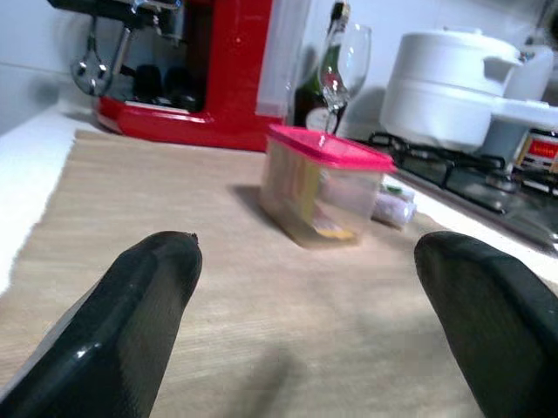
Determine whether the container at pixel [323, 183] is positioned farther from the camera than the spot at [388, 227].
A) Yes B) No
B
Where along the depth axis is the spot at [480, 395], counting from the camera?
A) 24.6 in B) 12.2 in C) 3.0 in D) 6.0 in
C
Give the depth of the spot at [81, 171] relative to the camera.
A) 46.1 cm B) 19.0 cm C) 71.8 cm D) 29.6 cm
D
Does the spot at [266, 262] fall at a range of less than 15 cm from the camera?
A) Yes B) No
B
